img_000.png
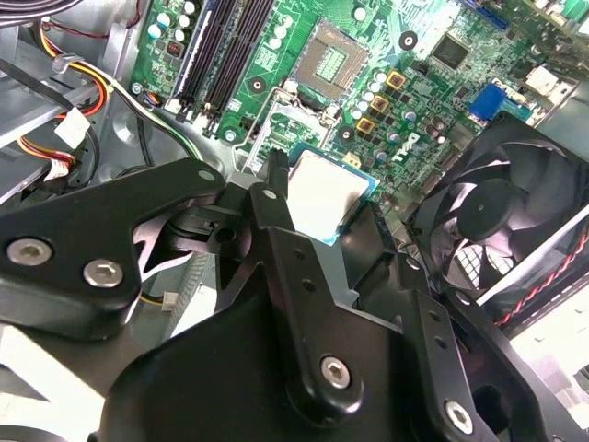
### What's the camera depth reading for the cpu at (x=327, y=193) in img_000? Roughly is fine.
0.15 metres

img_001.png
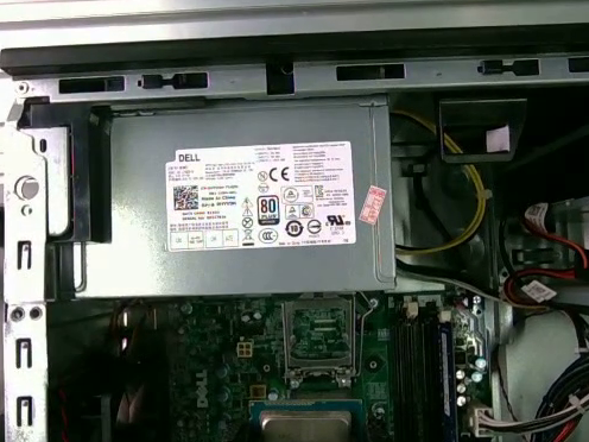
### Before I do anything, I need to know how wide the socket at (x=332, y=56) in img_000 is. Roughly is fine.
0.04 metres

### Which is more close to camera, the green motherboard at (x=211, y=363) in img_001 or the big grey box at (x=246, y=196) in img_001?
the big grey box

